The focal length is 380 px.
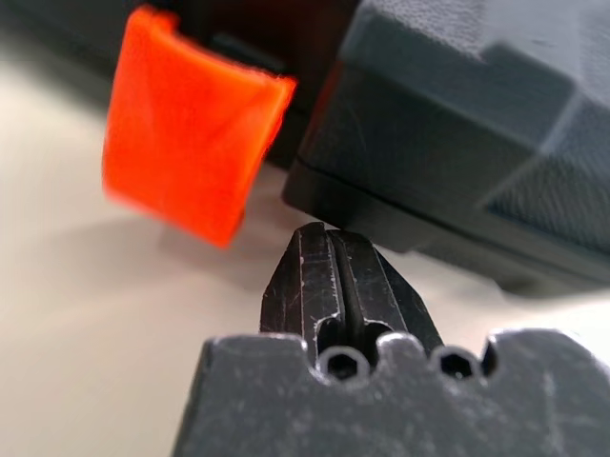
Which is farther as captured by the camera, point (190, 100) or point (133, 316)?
point (133, 316)

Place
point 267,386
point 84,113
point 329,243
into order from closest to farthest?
point 267,386
point 329,243
point 84,113

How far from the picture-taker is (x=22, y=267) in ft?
0.29

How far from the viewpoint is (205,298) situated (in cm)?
9.3

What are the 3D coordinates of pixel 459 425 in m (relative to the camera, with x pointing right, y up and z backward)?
(0.018, -0.023, -0.042)

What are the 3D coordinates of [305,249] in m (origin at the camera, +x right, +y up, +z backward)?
(0.001, -0.005, -0.073)

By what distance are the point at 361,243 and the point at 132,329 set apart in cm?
5.9

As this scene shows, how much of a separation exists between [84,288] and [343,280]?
64 millimetres

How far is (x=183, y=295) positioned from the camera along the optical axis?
93 mm

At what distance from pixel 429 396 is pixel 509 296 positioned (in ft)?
0.24

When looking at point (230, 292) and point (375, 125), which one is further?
point (230, 292)

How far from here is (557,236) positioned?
7.4cm

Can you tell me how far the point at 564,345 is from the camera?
0.173 ft

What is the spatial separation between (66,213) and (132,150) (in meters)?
0.04

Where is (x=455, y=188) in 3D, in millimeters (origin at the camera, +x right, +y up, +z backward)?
(28, 7, -69)

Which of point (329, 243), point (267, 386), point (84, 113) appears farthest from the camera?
point (84, 113)

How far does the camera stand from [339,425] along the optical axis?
0.136ft

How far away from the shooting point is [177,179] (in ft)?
0.23

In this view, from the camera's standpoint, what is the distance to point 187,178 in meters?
0.07

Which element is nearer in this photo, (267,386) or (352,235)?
(267,386)

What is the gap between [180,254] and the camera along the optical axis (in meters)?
0.10

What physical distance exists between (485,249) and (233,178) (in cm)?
5.5
